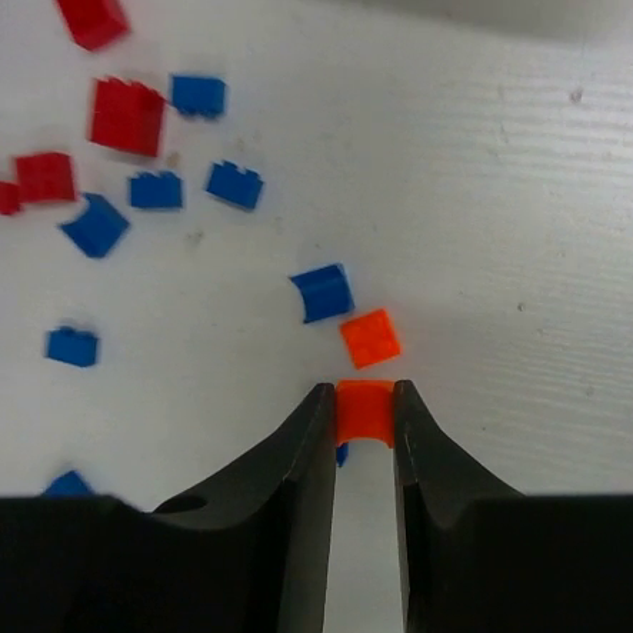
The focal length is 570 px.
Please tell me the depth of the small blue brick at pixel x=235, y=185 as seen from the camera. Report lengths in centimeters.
Around 17.8 cm

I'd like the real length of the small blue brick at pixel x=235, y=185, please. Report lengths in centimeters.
Around 1.7 cm

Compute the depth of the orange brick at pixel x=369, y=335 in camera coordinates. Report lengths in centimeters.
Around 18.1 cm

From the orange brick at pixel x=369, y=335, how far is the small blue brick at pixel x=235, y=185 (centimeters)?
Around 6.4 cm

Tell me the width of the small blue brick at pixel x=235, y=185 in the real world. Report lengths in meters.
Around 0.011 m

